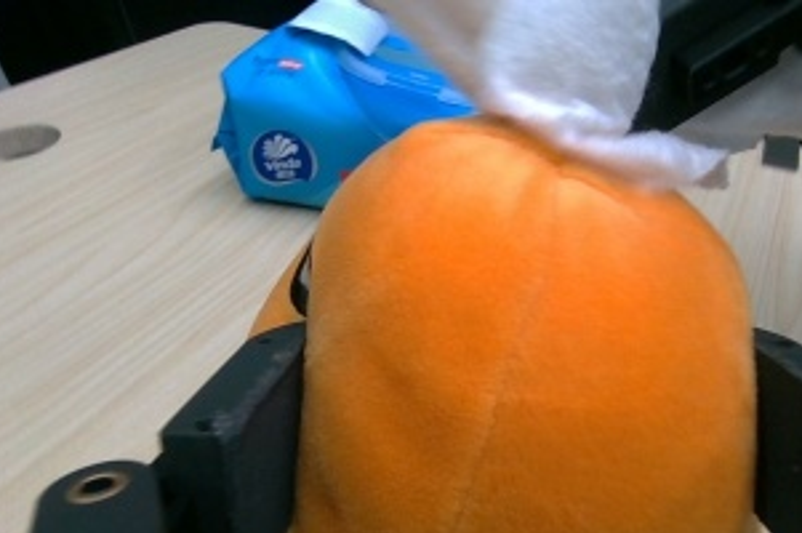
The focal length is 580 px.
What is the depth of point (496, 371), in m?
0.068
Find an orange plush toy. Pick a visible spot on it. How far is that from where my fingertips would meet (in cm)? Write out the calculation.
Where the fingertips would meet: at (512, 358), depth ≈ 11.4 cm
Orange plush toy: at (523, 499), depth ≈ 6.7 cm
Ahead = object depth - fingertip depth = 6.7 - 11.4 = -4.7 cm
Right of the fingertips ≈ -0.3 cm
Down from the fingertips ≈ 1.3 cm
Straight-line distance = √(ahead² + right² + down²) = √((-4.7)² + (-0.3)² + 1.3²) = 4.9 cm
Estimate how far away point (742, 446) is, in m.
0.078
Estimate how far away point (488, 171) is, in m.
0.075
